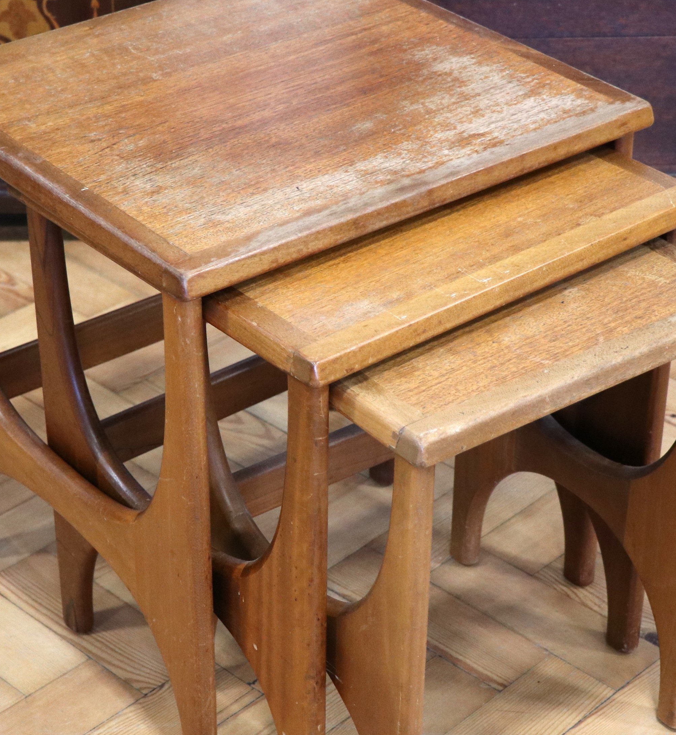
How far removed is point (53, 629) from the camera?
5.41 feet

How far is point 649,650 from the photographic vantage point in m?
1.63

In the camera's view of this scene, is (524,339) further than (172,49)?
No

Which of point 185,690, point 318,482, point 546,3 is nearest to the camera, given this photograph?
point 318,482

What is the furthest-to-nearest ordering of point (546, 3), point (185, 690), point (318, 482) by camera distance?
point (546, 3) > point (185, 690) > point (318, 482)

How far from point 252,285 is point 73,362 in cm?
33

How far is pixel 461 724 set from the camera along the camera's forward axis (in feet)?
5.00

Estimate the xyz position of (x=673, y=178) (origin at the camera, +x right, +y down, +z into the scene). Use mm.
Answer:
(349, -197, 1461)

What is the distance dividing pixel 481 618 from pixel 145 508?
1.65 ft

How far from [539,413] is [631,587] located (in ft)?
1.68

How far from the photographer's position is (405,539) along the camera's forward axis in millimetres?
1141

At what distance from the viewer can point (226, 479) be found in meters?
1.39

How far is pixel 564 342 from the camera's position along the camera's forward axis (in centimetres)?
119

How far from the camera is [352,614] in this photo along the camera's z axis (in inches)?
49.2

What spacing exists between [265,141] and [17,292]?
107 cm

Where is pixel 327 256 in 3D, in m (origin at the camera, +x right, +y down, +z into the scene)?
(-0.01, -0.10, 1.23)

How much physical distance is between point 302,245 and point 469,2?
117 cm

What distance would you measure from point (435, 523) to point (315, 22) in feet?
2.15

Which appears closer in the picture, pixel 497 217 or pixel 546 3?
pixel 497 217

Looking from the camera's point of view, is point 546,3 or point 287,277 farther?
point 546,3

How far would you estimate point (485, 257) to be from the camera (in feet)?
4.00

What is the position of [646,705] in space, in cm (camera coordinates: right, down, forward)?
(35, 38, 155)

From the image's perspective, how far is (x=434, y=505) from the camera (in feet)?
5.69
